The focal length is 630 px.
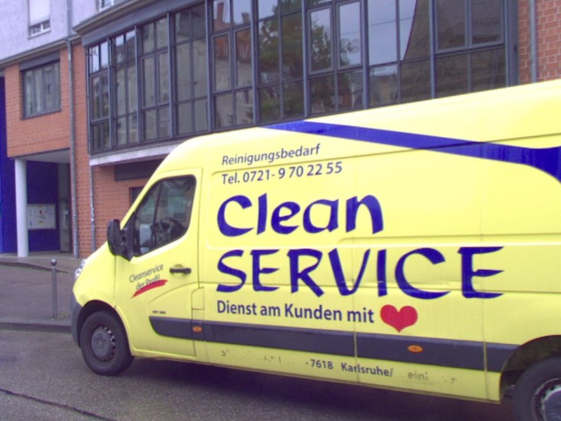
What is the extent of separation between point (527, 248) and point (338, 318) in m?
1.41

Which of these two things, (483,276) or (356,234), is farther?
(356,234)

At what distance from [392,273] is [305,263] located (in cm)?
70

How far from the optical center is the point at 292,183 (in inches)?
209

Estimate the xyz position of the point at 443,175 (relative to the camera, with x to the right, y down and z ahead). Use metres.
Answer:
(1.13, -0.23, 4.68)

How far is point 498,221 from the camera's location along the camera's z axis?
175 inches

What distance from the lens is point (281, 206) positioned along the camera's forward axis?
5333 millimetres

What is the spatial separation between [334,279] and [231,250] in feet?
3.36

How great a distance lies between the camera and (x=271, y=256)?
532 cm

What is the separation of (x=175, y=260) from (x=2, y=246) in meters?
19.7

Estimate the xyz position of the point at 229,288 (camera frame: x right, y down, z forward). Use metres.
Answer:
(-0.45, 0.67, 5.51)

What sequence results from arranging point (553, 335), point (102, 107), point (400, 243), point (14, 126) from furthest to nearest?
point (14, 126)
point (102, 107)
point (400, 243)
point (553, 335)

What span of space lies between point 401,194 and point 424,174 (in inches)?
8.1

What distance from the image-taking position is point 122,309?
6204mm

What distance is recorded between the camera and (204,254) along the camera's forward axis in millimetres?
5683

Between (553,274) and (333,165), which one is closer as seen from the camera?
(553,274)

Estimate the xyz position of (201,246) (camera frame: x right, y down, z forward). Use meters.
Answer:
(-0.73, 0.32, 5.70)

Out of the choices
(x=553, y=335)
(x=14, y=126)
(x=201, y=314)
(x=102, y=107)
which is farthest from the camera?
(x=14, y=126)

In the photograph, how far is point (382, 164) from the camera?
4934 mm

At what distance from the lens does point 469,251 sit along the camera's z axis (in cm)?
452

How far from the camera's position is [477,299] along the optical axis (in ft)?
14.6

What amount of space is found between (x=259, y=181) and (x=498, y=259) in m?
2.01

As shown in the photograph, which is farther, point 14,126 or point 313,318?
point 14,126
